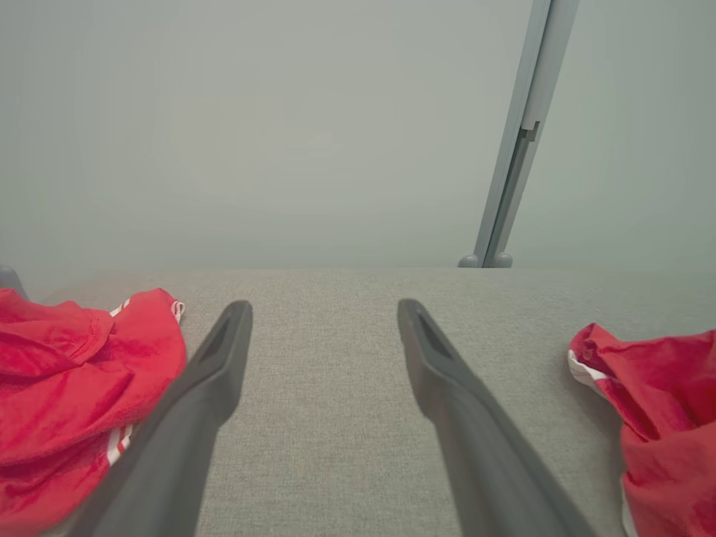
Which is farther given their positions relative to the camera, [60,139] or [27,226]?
[27,226]

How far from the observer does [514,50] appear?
0.616 m

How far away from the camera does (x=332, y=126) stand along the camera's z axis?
63.9cm

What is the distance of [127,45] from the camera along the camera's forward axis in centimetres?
53.9

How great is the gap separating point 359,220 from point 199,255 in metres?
0.329

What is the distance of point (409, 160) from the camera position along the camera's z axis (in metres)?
0.684

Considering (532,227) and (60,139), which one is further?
(532,227)

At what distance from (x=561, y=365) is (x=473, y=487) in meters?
0.297

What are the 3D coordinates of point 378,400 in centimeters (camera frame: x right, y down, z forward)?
(1.6, 9.9, 27.1)

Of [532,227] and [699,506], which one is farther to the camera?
[532,227]

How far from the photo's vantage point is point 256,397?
267mm

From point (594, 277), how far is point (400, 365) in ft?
1.030

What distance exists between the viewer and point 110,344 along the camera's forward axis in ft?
0.904

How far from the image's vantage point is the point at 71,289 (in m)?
0.434

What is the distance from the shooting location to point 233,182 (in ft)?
2.175

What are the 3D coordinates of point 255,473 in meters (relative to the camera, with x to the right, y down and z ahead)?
(-0.063, 0.128, 0.217)

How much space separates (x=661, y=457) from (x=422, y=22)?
0.620 m

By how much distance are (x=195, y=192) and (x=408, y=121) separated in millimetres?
403

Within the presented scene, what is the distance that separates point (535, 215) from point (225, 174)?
2.020 ft

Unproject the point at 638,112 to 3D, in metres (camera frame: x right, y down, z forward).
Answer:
(0.505, -0.280, 0.688)

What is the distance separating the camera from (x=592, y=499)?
218mm

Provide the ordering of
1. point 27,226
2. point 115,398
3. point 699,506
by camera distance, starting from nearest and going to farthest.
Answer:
point 699,506 → point 115,398 → point 27,226

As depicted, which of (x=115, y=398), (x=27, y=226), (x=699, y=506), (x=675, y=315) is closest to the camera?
(x=699, y=506)
